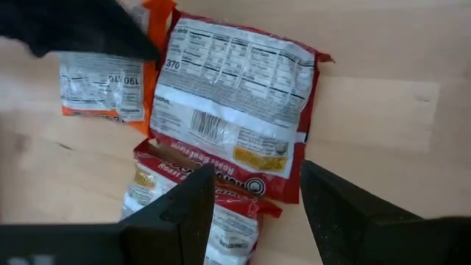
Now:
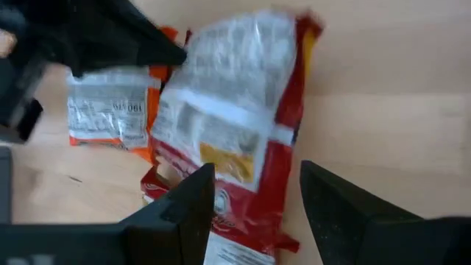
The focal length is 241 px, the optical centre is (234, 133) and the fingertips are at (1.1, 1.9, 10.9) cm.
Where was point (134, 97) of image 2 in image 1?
[130, 70]
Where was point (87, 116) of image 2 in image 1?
[82, 87]
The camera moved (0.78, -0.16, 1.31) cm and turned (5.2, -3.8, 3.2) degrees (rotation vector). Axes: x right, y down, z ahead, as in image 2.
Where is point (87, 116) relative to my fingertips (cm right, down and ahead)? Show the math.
Same point in image 1: (82, 87)
Lens distortion: small
With the camera's turn undone = (82, 87) rotated by (-5.2, 3.8, -3.2) degrees = (103, 118)
Shift in x = 103 − 87 = 16 px
Pixels from centre = 103 − 234 = -131 px
Depth = (focal length × move right − pixels from centre × move ahead) ÷ shift = (241 × 0.78 − (-131) × 1.31) ÷ 16 = (187.98 − (-171.61)) ÷ 16 = 359.59 ÷ 16 = 22.5 cm
Right of the camera ≈ -13.9 cm
Down from the camera ≈ -1.6 cm
From the fingertips = (right, down, depth) − fingertips = (-13.9, -1.6, 22.5) − (1.1, 1.9, 10.9) = (-15.0, -3.5, 11.6) cm
Between the fingers? no
